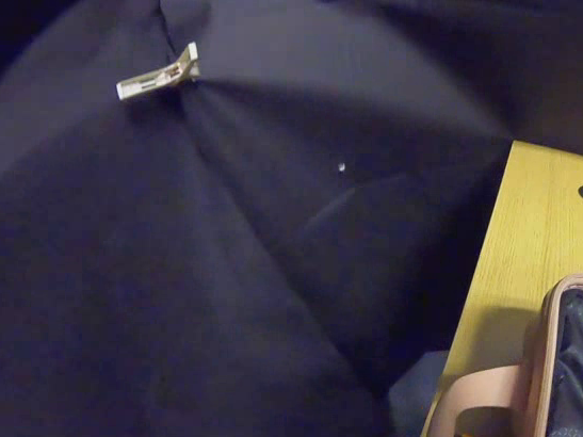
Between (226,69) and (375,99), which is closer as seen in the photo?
(226,69)

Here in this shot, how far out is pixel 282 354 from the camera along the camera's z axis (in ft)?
1.452

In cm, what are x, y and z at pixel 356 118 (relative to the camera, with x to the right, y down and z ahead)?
(7.7, -15.9, 46.5)

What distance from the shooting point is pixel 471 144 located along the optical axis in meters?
0.519

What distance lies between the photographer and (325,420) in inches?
19.70

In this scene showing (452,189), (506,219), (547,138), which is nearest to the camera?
(506,219)

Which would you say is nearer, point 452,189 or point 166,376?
point 166,376

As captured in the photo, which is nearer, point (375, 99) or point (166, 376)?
point (166, 376)

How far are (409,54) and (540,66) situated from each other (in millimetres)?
185

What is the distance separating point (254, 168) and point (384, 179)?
21.6cm

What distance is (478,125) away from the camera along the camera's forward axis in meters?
0.497

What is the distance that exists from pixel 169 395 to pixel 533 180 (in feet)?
1.954

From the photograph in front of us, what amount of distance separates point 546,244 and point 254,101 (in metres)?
0.395

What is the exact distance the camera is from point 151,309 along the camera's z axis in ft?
1.174

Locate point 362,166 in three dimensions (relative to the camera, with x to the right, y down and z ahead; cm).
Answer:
(10.0, -8.7, 50.4)

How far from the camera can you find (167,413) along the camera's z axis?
0.364 meters

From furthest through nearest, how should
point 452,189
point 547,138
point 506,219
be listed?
1. point 452,189
2. point 547,138
3. point 506,219

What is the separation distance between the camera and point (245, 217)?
419mm

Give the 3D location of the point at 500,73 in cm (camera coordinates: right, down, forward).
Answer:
(26.5, -26.4, 40.3)

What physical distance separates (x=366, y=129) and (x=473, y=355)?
0.371 meters

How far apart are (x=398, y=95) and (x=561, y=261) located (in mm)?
341

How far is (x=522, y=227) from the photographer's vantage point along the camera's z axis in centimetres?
33.6

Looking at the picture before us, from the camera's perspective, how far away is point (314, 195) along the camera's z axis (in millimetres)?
477
